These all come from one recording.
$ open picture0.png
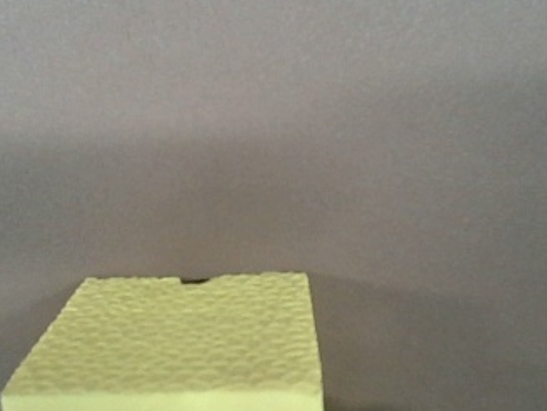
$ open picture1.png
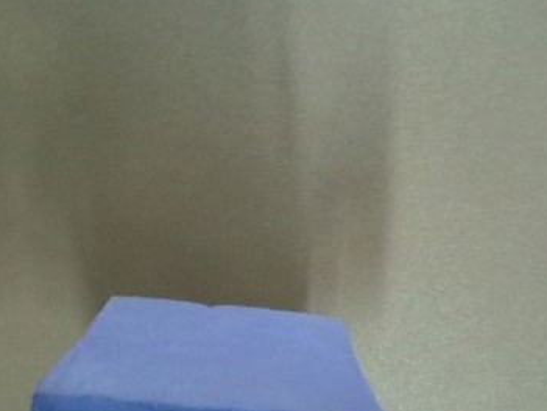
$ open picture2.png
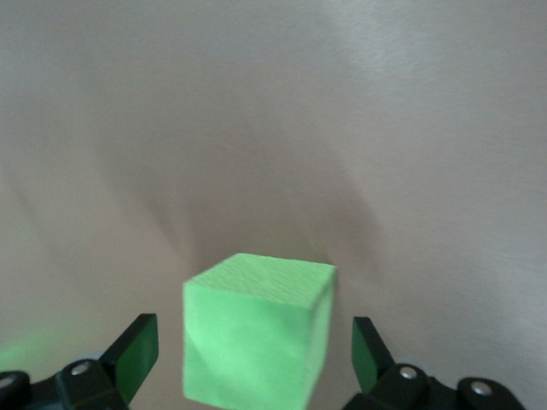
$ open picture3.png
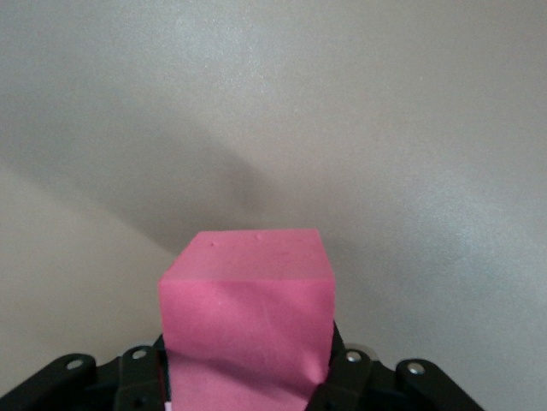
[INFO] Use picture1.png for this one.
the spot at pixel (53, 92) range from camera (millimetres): 186
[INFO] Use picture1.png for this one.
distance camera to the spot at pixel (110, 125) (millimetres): 186
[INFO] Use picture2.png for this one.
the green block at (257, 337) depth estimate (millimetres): 148
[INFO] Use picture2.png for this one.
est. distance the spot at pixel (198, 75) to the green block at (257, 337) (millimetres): 156
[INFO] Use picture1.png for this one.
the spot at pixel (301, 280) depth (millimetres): 189
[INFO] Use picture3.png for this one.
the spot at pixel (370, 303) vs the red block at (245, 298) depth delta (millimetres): 130
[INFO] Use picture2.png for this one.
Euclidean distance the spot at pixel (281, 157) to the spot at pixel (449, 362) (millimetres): 147
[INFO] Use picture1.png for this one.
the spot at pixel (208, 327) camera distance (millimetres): 137
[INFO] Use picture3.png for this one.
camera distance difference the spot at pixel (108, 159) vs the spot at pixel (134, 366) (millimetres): 121
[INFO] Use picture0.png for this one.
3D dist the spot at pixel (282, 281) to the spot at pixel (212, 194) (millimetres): 28
